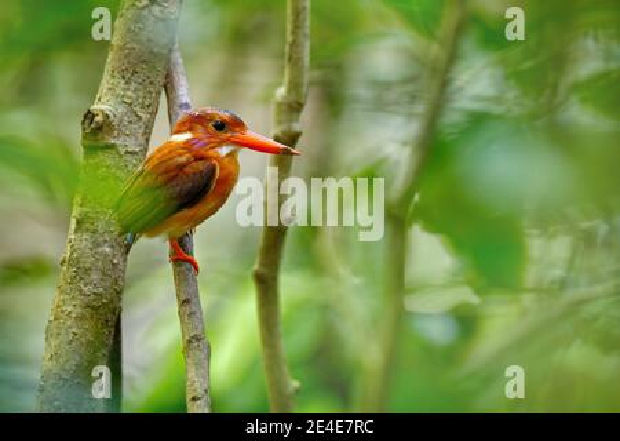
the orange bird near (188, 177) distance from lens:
685 mm
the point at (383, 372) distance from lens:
755 mm
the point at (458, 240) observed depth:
729 mm
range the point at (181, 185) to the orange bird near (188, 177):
8 mm
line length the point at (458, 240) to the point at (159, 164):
154 mm
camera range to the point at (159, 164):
661 mm
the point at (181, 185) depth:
679 mm
